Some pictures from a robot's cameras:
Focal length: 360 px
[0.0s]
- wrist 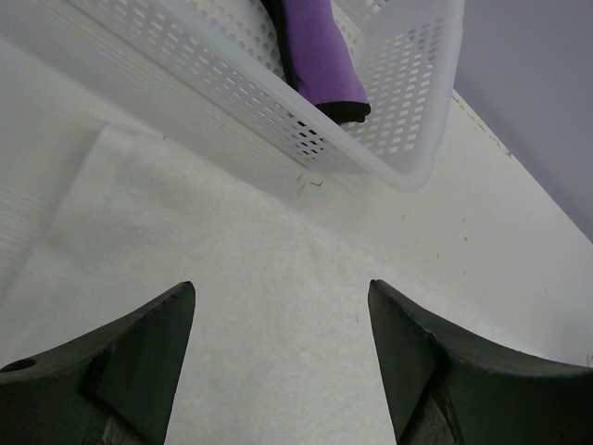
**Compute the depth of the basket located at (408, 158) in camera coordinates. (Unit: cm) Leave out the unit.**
28.5

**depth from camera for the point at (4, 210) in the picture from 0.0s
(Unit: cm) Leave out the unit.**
20.7

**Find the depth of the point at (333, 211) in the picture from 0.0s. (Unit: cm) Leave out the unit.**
35.4

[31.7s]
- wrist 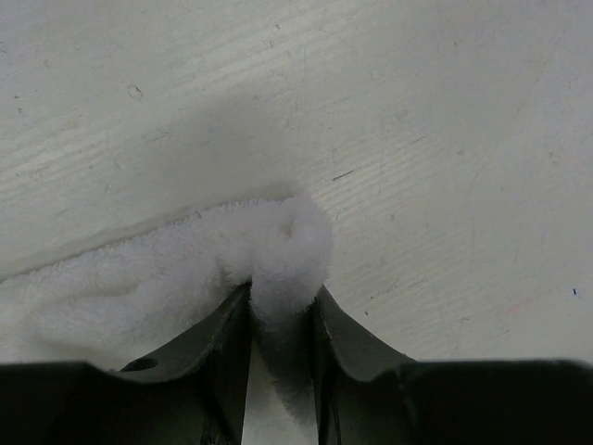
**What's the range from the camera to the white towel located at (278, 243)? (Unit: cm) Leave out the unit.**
13.1

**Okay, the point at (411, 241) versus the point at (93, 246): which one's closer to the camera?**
point at (93, 246)

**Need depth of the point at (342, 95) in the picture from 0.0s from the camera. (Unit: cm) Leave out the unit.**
30.5

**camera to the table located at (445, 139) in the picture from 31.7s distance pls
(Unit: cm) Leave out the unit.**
15.0

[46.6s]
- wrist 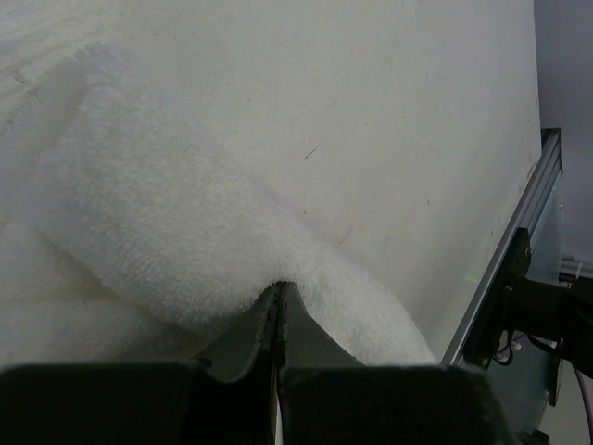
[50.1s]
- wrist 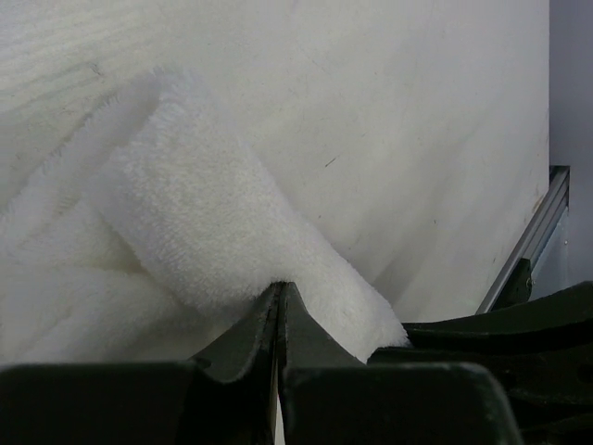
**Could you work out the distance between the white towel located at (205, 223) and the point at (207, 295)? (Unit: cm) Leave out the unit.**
2.7

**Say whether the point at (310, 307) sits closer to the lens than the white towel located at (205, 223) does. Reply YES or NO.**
NO

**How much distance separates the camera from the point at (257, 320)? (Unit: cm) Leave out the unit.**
10.0

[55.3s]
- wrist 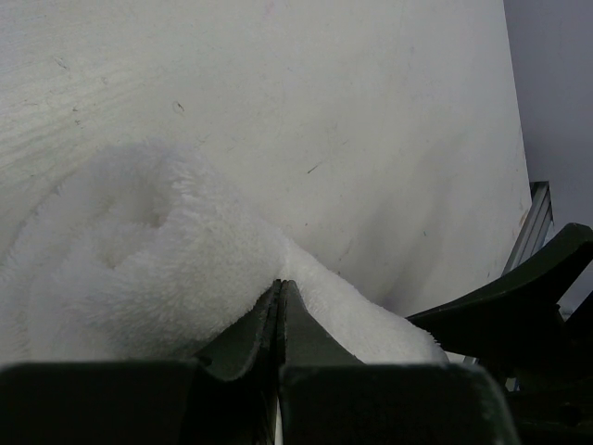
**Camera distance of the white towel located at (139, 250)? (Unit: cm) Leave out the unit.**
11.4

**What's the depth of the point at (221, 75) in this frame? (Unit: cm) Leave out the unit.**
16.3

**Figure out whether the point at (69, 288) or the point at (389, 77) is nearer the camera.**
point at (69, 288)

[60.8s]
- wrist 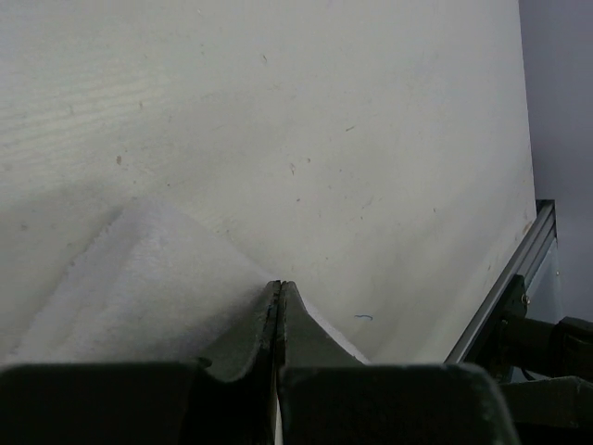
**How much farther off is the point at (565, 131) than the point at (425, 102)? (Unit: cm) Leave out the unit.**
22.6

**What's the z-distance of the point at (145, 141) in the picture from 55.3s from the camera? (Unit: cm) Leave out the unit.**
14.0

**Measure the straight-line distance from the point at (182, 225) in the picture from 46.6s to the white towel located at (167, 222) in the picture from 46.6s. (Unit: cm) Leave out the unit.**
0.5

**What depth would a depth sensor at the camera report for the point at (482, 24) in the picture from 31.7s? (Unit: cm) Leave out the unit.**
13.9

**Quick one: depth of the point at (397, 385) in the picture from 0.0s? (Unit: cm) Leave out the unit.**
10.8

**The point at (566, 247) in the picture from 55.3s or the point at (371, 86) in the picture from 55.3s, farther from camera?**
point at (371, 86) in the picture from 55.3s

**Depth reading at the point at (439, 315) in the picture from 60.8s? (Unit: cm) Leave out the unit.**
37.4

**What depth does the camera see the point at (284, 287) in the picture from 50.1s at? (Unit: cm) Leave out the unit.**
13.3

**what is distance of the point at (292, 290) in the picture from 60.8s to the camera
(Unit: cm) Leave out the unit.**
12.9

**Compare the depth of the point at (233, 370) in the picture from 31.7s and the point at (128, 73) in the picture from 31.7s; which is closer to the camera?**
point at (233, 370) in the picture from 31.7s

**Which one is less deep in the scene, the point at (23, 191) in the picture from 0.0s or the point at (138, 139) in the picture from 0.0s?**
point at (23, 191) in the picture from 0.0s

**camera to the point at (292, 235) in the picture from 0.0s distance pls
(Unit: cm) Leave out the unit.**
31.5

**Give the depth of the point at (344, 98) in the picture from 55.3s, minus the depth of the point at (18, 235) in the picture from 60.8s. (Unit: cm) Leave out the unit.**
8.8

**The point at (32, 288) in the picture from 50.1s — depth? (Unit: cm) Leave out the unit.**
11.6

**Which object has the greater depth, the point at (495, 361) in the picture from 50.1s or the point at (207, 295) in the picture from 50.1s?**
point at (495, 361) in the picture from 50.1s

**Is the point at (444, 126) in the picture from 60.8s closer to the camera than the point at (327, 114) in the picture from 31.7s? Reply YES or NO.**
NO

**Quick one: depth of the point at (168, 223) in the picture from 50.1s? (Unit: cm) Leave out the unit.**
12.2

